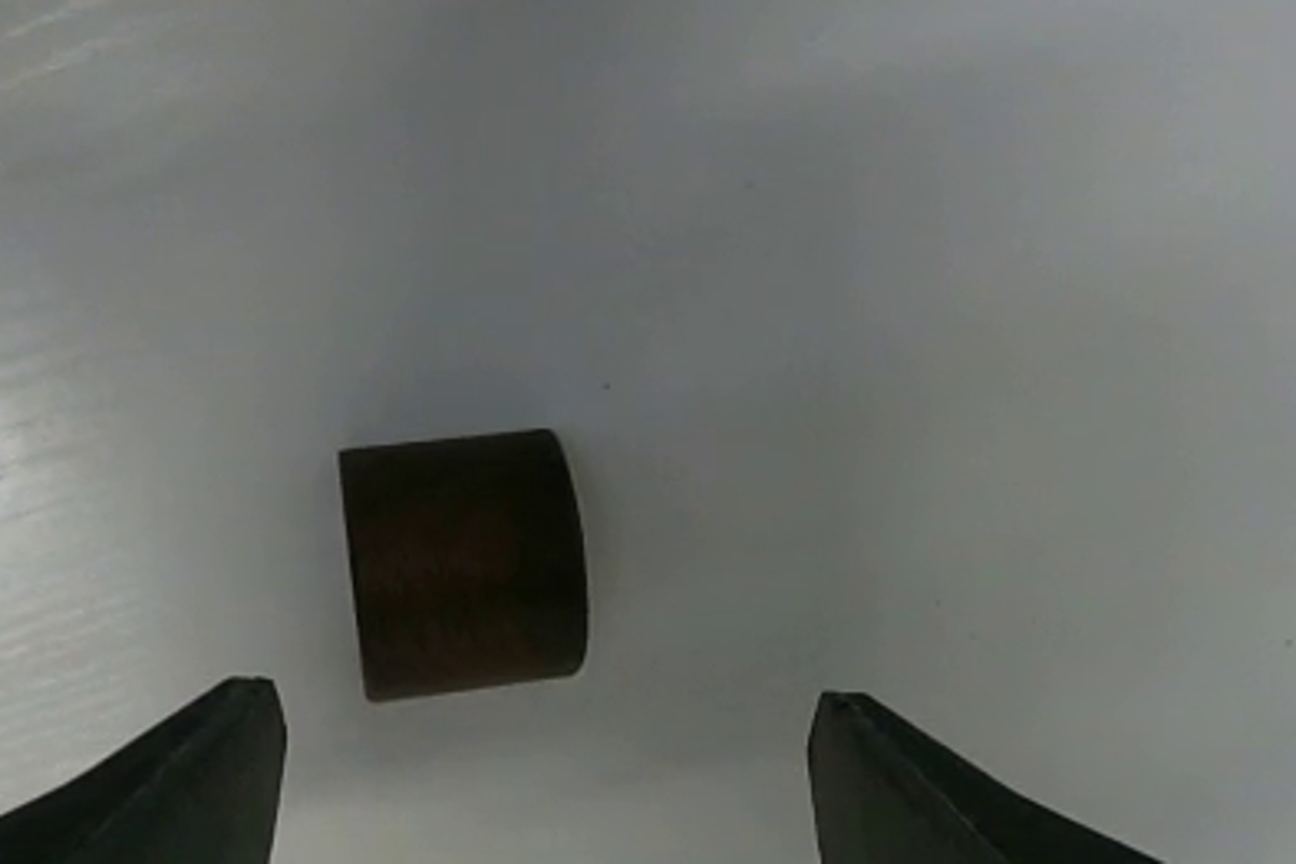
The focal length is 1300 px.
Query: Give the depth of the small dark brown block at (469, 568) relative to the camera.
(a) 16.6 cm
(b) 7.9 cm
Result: (a) 16.6 cm
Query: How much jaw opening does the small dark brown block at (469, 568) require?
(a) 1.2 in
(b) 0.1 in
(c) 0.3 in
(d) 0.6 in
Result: (a) 1.2 in
